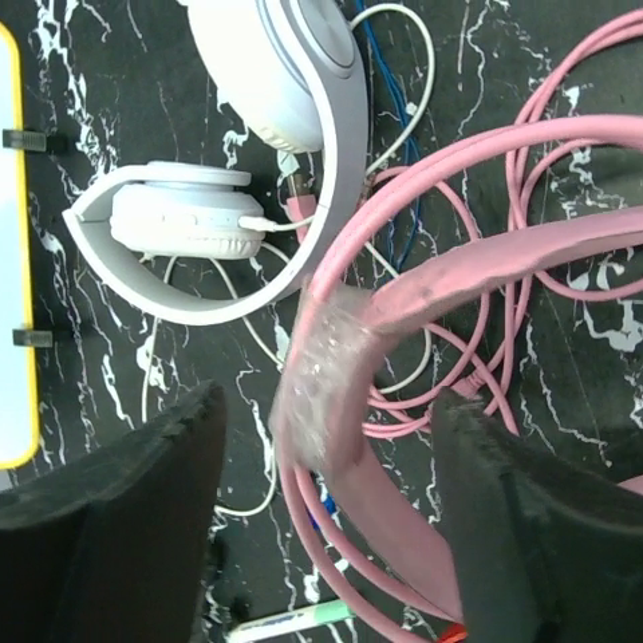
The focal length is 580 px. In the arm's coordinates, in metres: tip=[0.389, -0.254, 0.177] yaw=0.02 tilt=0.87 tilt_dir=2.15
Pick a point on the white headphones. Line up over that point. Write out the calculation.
White headphones: at (158, 208)
Where the gripper would land: (501, 318)
Gap right in the picture ≈ -0.155 m
Gap up in the picture ≈ 0.052 m
Picture right, in the arm's axes = (cos(yaw), sin(yaw)) = (cos(0.02), sin(0.02)) = (1.000, 0.020)
Picture up, in the arm's axes = (-sin(yaw), cos(yaw)) = (-0.020, 1.000)
Move = gap right × picture right + gap up × picture up = -0.155 × (1.000, 0.020) + 0.052 × (-0.020, 1.000) = (-0.156, 0.049) m
Target = tip + move = (0.389, -0.254) + (-0.156, 0.049) = (0.233, -0.205) m
Length of the move = √((-0.156)² + 0.049²) = 0.164 m
Lined up already (within 0.02 m)? 0.164 ≥ 0.02, so no
